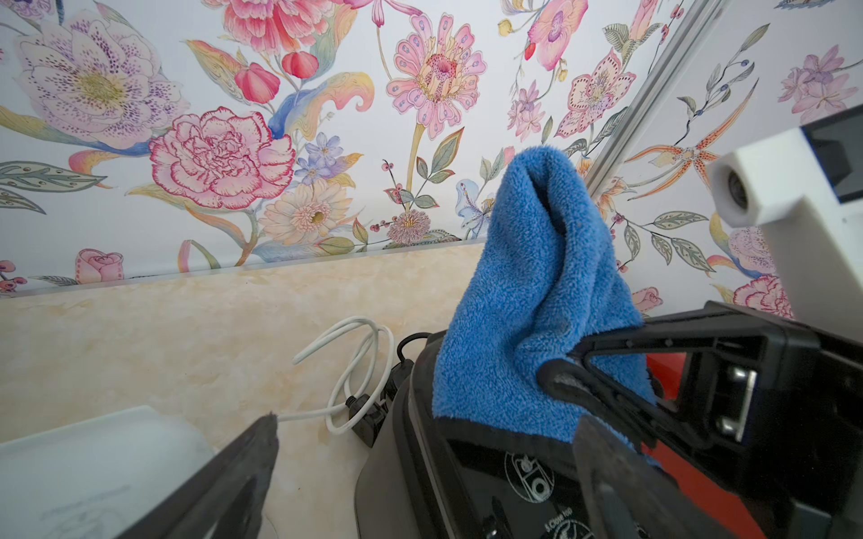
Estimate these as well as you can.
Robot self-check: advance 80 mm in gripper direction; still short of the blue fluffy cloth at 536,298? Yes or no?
No.
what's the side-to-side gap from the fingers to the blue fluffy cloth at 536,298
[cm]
My estimate is 4.9 cm to the right.
